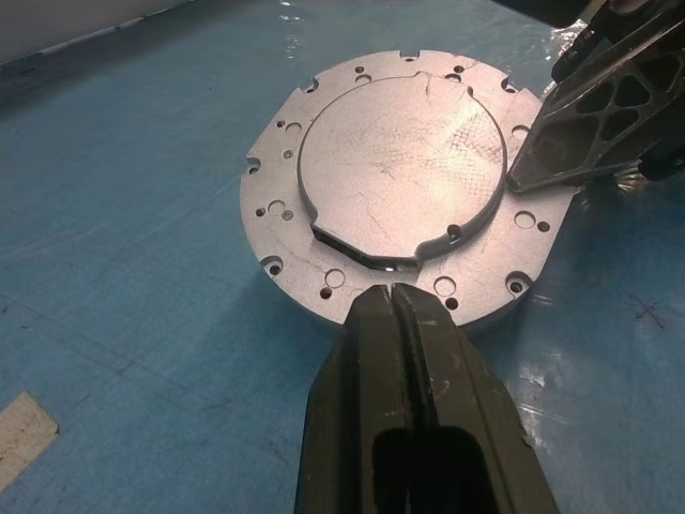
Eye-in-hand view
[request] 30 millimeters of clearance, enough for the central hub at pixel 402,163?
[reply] No
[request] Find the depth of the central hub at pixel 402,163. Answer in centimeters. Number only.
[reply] 11.5
